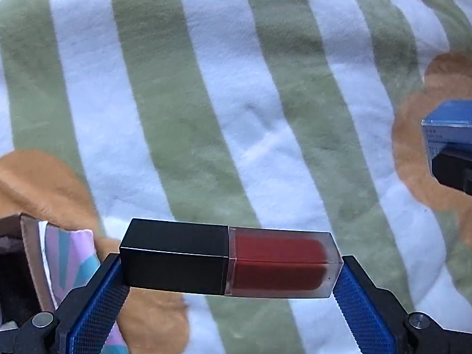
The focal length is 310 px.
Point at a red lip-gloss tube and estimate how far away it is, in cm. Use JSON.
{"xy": [229, 264], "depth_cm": 10.5}
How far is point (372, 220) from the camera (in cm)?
29.9
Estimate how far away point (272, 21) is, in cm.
28.8
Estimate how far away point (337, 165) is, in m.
0.30
